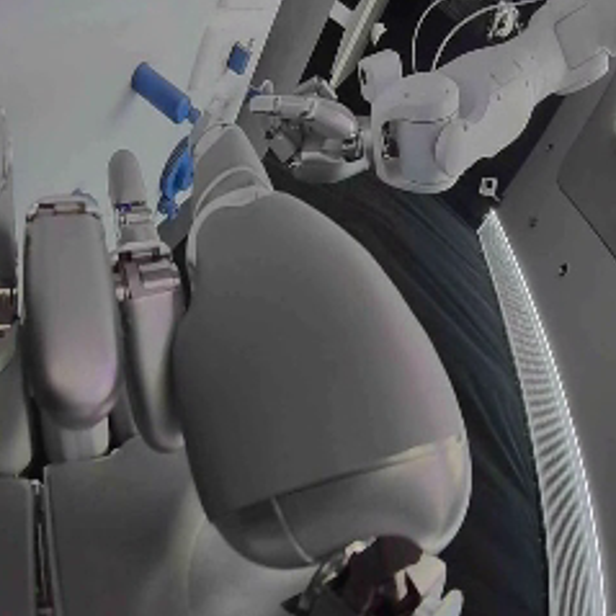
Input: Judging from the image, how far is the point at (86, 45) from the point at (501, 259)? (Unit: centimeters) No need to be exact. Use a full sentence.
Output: A straight line from the point at (86, 45) to the point at (501, 259) would be 306 cm long.
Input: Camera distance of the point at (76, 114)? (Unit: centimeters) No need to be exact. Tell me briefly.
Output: The point at (76, 114) sits 14 cm from the camera.
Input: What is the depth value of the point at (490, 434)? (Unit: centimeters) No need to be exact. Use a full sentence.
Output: From the viewpoint of this photo, the point at (490, 434) is 189 cm away.
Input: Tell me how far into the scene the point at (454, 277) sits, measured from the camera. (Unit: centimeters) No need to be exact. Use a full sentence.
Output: Judging by eye, the point at (454, 277) is 248 cm from the camera.
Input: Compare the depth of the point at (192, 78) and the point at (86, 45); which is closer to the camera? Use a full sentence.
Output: Looking at the point at (192, 78) and the point at (86, 45), what sits nearer the lens is the point at (86, 45).
